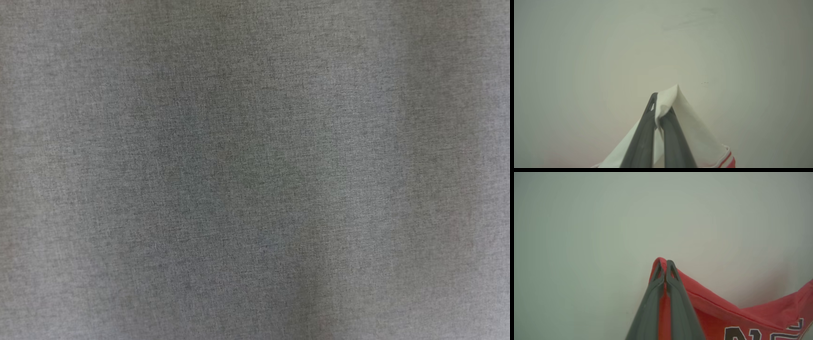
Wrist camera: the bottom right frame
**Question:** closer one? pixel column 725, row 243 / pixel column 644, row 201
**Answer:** pixel column 644, row 201

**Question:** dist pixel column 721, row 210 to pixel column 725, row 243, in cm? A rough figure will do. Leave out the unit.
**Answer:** 8

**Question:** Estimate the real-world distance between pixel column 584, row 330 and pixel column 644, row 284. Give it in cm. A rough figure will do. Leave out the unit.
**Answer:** 13

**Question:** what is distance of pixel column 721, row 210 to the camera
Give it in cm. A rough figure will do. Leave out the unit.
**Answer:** 23

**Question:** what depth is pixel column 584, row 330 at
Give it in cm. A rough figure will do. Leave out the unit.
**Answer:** 18

